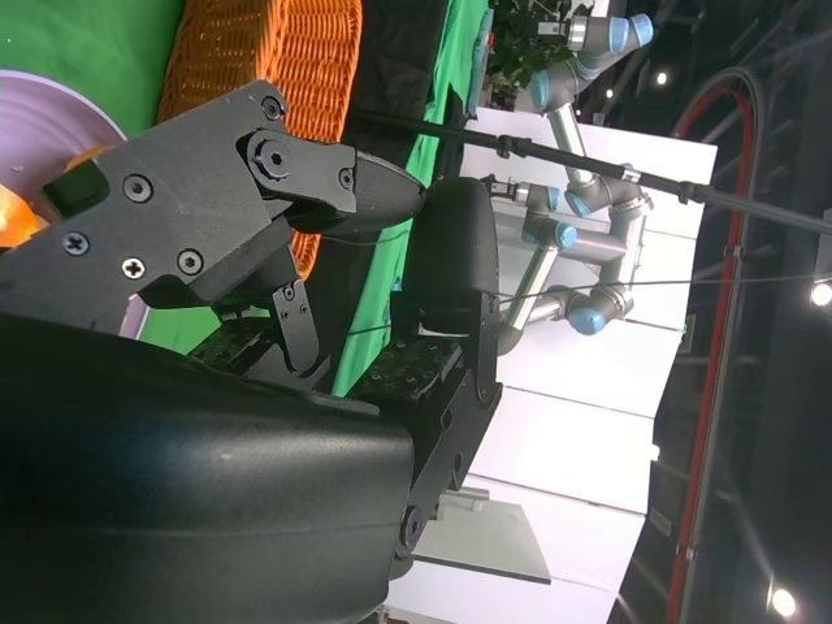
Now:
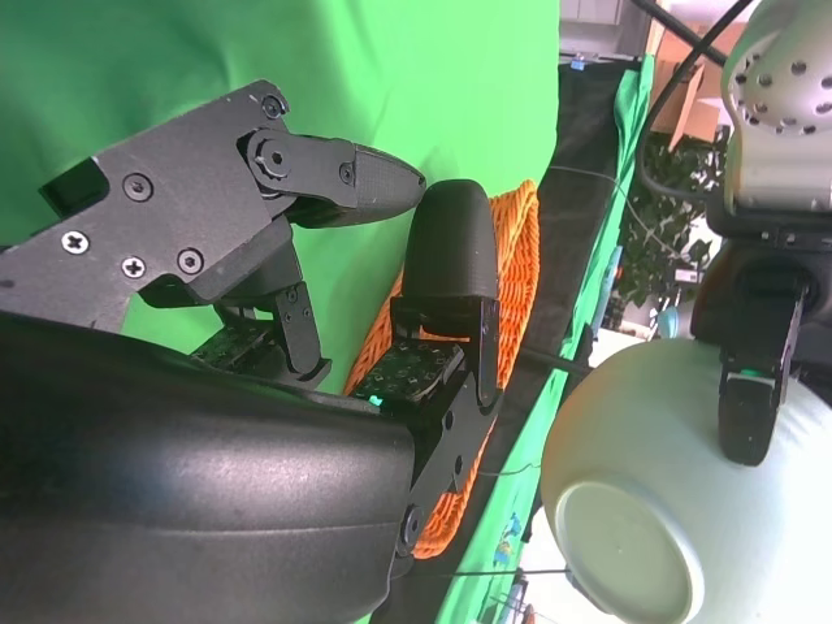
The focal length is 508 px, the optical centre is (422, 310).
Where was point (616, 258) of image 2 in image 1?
[488, 22]
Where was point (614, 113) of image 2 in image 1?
out of view
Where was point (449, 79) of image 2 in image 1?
out of view
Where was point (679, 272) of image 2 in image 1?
[541, 25]
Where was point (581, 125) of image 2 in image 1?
out of view
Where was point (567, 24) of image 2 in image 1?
out of view
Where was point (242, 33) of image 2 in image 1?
out of view
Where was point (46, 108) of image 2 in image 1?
out of view
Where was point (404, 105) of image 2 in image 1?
out of view
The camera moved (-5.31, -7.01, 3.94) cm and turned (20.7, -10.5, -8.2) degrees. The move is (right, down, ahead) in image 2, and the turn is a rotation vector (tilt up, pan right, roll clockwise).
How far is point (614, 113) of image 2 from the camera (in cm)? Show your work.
In image 1: out of view, so can't triangulate
Depth ~ 113.2 cm
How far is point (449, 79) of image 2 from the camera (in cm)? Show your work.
In image 1: out of view, so can't triangulate
Depth ~ 40.6 cm
